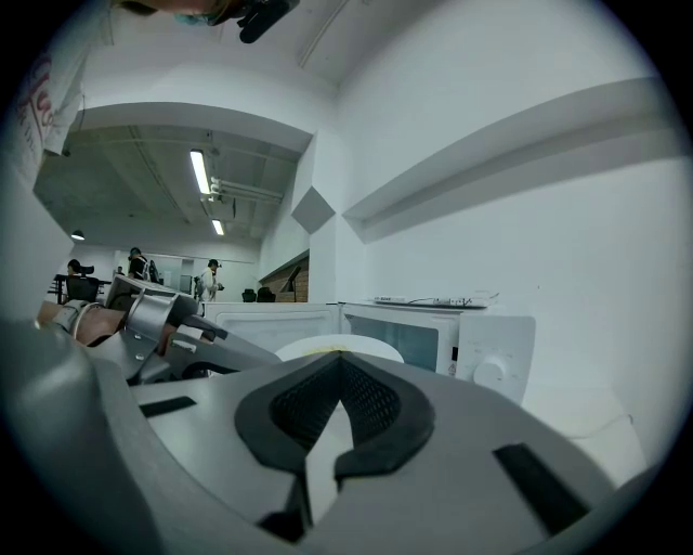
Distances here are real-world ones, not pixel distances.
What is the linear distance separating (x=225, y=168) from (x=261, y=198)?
961mm

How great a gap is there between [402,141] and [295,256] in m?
1.559

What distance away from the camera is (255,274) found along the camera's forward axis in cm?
492.5

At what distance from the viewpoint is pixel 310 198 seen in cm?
93.2

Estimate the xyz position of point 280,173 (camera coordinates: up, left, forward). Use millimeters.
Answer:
(1936, 1234, 2756)

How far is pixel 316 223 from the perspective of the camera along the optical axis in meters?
1.094

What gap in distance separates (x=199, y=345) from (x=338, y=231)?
2.782ft

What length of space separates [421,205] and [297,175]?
101.5 cm

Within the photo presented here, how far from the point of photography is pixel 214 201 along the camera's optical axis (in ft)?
9.283

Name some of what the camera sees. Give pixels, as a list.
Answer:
- plate [326,348]

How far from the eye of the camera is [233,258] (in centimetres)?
462.9

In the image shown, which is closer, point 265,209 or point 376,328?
point 376,328

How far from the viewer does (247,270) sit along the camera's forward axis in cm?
481.4

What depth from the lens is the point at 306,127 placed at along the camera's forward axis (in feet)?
3.111

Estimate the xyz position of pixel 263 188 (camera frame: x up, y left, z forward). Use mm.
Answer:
(1883, 1776, 3123)

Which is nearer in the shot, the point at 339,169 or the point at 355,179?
the point at 355,179

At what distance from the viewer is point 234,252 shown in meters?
4.651

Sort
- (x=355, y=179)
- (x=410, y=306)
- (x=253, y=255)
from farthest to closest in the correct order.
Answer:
(x=253, y=255) > (x=355, y=179) > (x=410, y=306)
